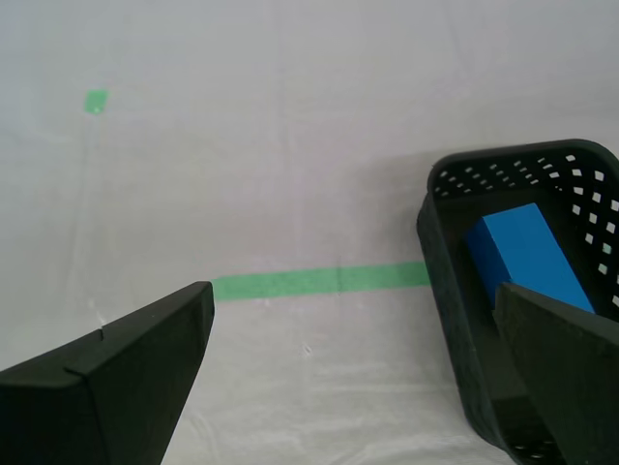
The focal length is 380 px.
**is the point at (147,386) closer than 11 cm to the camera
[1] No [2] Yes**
2

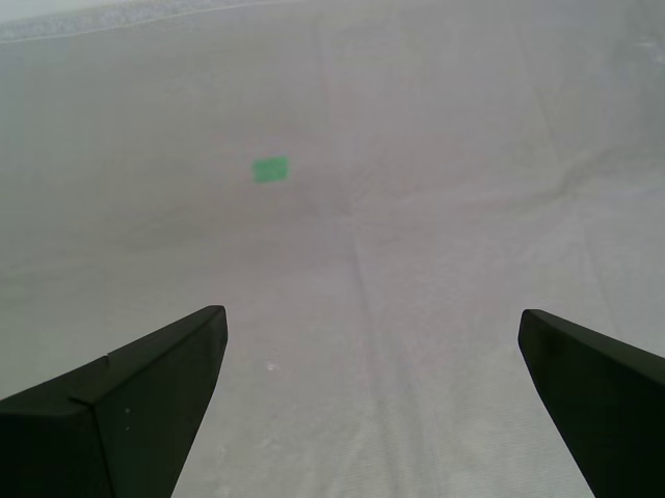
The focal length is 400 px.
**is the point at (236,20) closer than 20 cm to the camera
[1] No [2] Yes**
1

